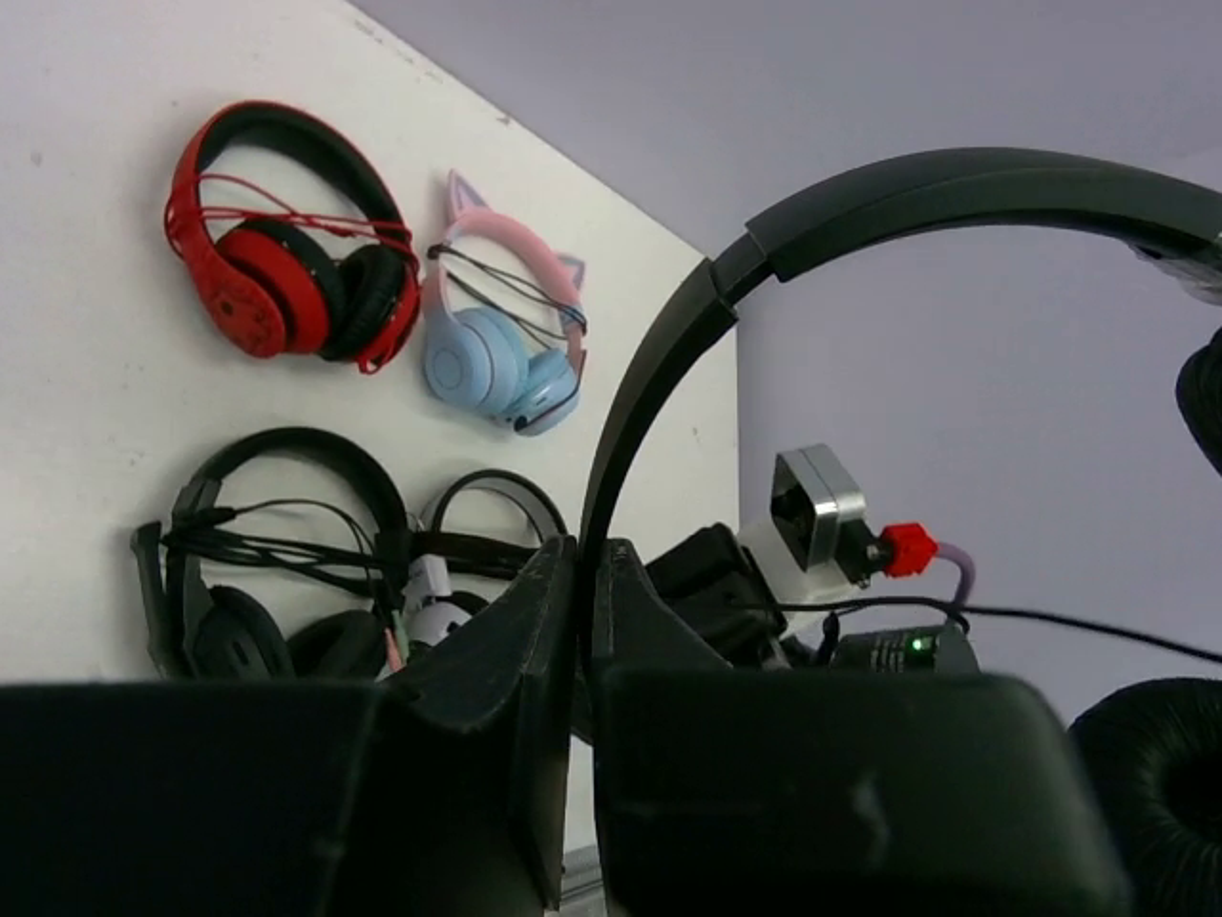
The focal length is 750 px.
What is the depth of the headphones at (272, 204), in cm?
46.8
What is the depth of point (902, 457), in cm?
92.8
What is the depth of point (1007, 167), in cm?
9.2
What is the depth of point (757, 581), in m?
0.320
